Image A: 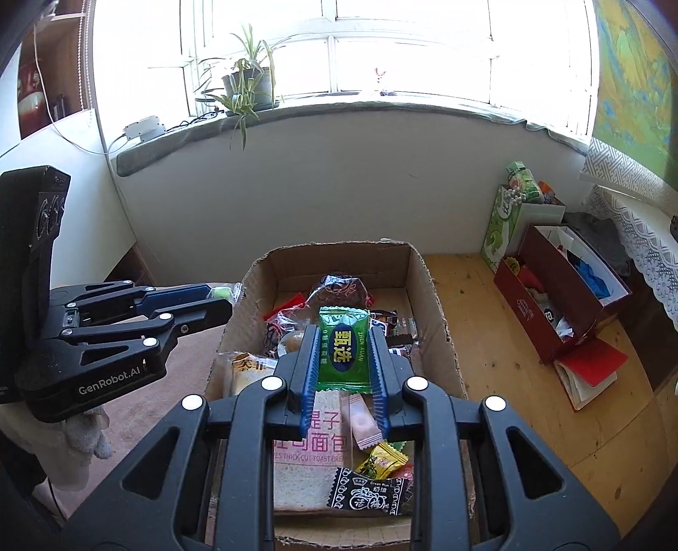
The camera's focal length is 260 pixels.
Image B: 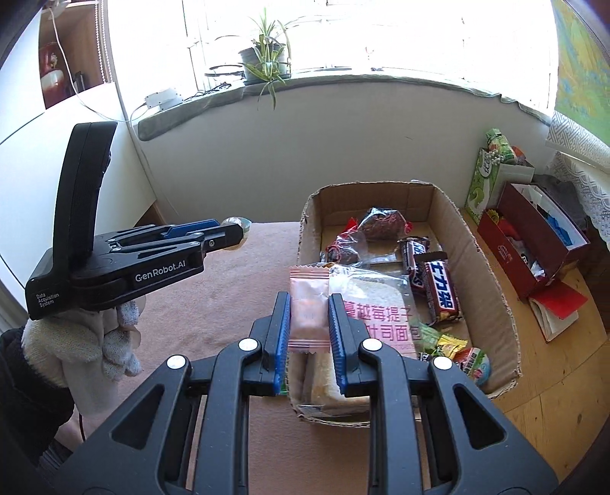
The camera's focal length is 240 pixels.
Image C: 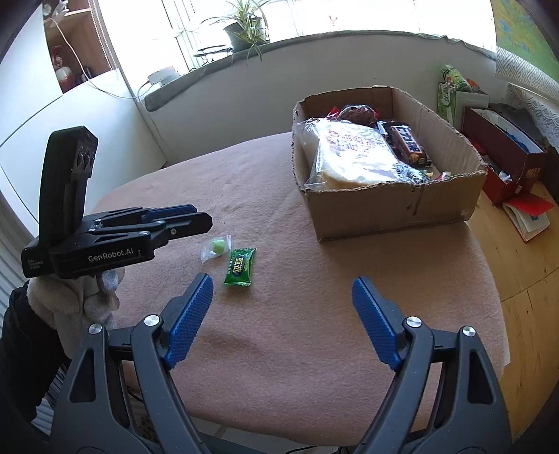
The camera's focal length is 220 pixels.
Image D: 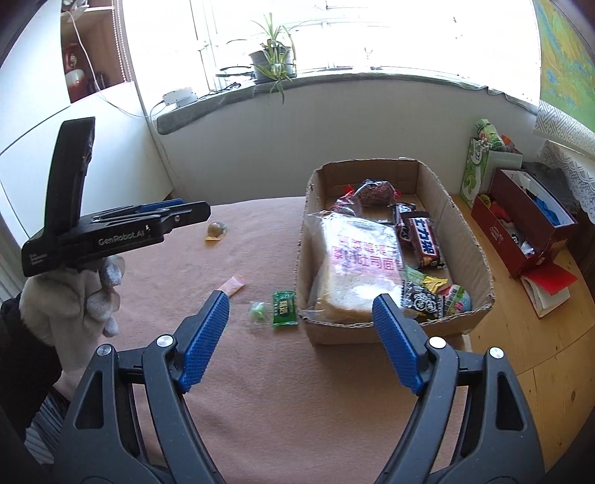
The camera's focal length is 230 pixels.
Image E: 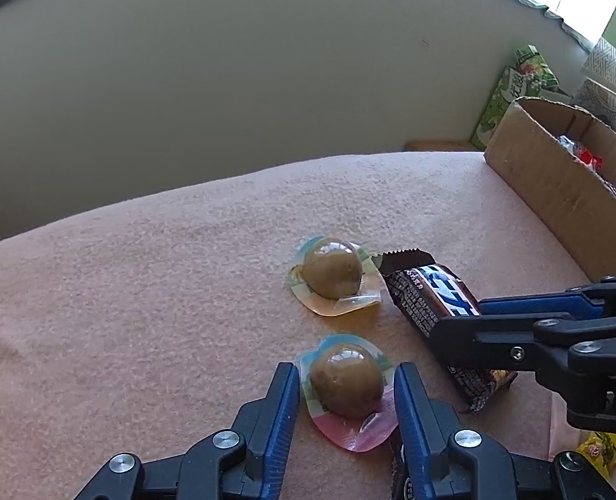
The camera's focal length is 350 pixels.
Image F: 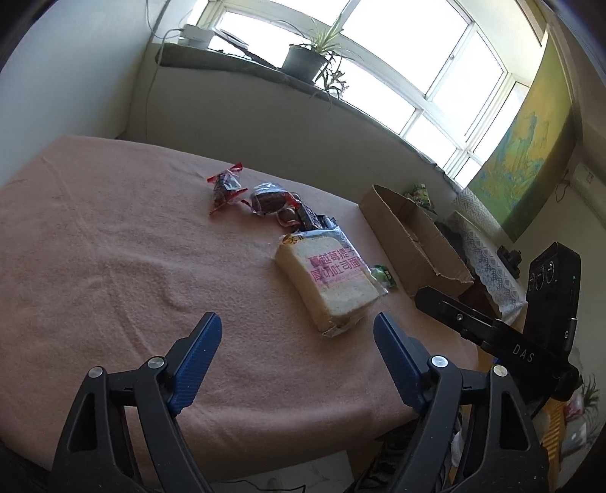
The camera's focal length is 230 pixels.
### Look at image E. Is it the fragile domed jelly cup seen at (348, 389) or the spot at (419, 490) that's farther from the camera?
the fragile domed jelly cup seen at (348, 389)

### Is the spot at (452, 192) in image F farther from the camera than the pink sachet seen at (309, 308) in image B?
yep

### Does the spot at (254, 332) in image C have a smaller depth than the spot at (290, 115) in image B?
yep

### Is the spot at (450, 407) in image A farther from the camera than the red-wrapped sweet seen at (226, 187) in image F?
nope

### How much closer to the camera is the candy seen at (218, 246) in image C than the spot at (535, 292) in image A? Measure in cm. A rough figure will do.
30 cm

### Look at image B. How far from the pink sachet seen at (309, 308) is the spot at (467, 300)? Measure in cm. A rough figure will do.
~18 cm

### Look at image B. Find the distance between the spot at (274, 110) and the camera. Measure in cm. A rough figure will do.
~57 cm

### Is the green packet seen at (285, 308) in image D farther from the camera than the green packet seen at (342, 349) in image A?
yep

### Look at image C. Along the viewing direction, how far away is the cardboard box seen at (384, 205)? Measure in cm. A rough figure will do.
~14 cm

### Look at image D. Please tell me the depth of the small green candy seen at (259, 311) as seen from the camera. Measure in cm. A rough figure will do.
~23 cm

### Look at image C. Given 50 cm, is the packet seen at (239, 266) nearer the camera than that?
yep

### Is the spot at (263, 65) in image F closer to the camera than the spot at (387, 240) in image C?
nope

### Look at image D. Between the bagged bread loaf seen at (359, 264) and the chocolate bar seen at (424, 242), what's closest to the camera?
the bagged bread loaf

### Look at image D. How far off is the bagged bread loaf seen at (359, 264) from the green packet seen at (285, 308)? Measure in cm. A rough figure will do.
~9 cm

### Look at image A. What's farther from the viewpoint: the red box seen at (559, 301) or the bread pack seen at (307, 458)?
the red box

